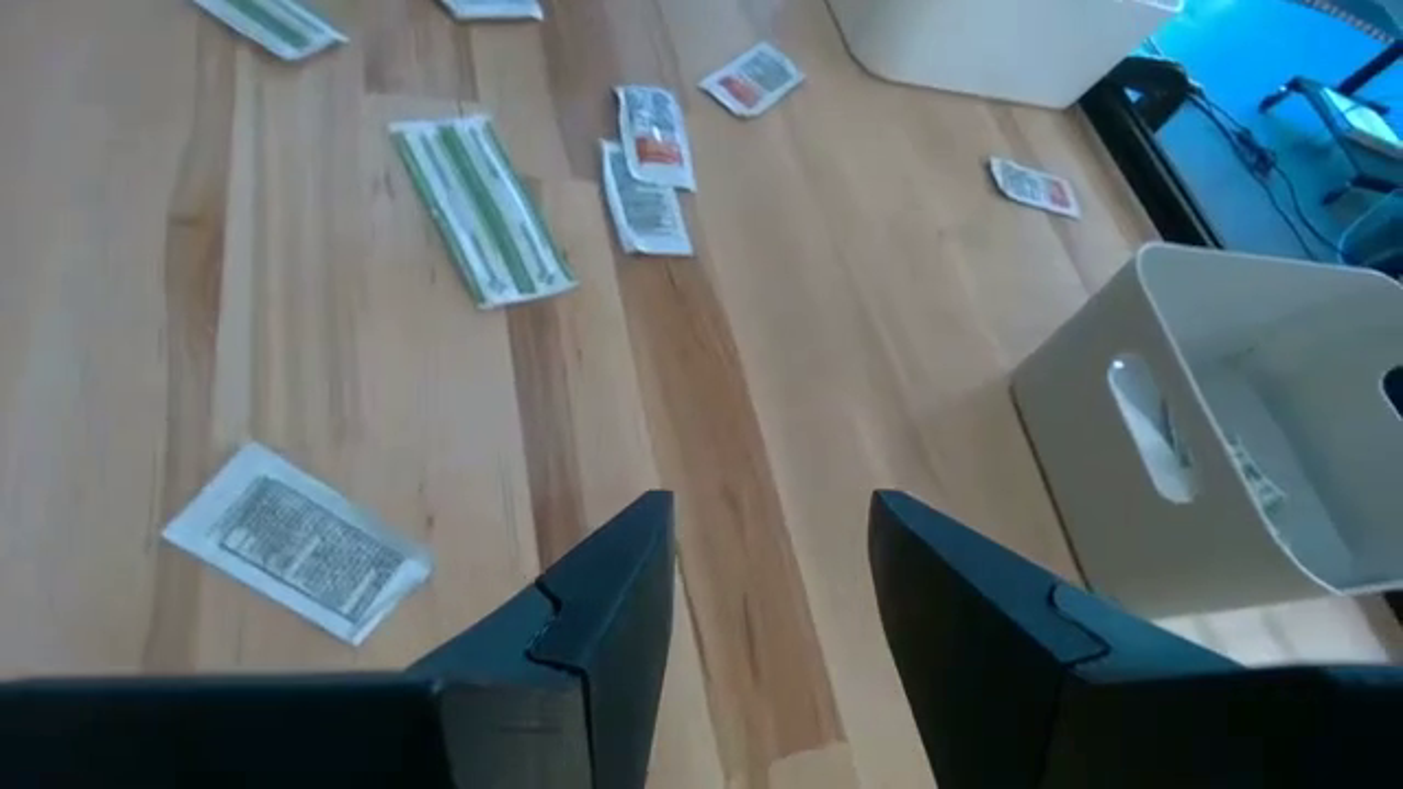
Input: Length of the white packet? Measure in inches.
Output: 2.5 in
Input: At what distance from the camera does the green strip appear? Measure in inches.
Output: 10.7 in
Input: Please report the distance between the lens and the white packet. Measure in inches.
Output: 7.8 in
